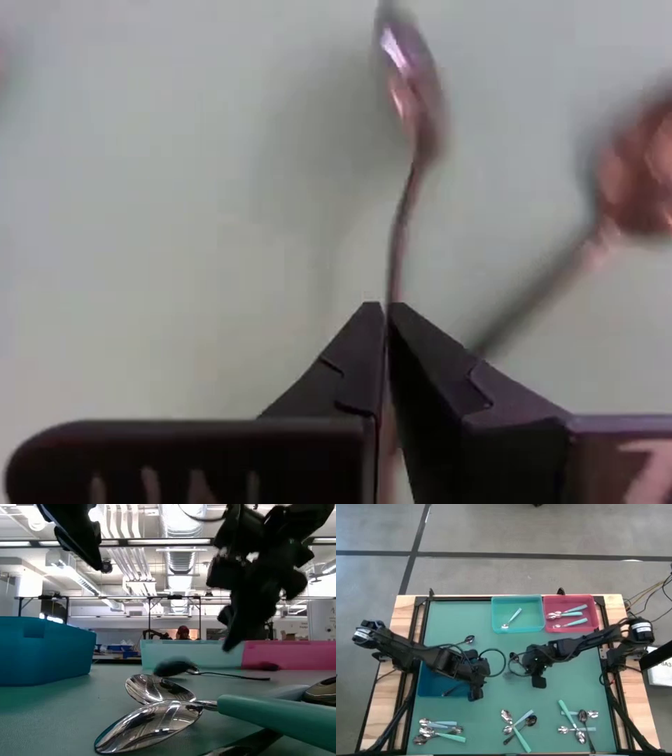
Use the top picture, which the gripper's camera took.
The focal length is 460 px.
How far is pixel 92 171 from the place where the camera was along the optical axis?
0.171 meters

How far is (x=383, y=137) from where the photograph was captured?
0.153m

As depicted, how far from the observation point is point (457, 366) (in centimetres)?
7.3

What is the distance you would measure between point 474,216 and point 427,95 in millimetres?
44

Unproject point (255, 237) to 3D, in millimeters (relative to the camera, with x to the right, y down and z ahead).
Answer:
(-27, -5, 154)

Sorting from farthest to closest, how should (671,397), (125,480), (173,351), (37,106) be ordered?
(37,106), (173,351), (671,397), (125,480)

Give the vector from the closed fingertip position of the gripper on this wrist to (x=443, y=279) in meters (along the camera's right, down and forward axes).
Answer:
(0.019, -0.010, 0.031)

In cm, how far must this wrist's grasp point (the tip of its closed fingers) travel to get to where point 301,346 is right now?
4.4

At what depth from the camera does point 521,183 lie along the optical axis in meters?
0.141

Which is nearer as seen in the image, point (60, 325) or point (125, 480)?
point (125, 480)

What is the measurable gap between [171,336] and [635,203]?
0.491 ft

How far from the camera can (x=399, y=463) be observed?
0.427 ft

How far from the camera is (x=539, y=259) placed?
5.36 inches

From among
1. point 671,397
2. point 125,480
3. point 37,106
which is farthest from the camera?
point 37,106

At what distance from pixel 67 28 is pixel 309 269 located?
143 millimetres

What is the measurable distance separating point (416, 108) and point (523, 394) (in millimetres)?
111

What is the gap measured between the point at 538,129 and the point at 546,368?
0.074 meters

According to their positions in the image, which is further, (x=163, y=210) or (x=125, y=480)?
(x=163, y=210)

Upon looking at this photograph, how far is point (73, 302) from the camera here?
16.2 centimetres

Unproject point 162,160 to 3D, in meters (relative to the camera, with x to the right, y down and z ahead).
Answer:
(-0.062, -0.033, 0.166)

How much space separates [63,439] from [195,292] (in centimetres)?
12.2

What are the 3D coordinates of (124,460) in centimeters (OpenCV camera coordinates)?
(-1.6, 1.6, 3.5)

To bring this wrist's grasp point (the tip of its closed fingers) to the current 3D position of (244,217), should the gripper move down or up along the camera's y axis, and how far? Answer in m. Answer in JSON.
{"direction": "up", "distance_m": 0.030}

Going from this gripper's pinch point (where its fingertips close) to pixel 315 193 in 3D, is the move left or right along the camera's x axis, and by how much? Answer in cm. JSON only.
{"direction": "left", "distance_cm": 2.1}

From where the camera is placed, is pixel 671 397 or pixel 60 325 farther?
pixel 60 325

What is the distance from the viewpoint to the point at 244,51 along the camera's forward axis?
169mm

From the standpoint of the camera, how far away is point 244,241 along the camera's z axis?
154 millimetres
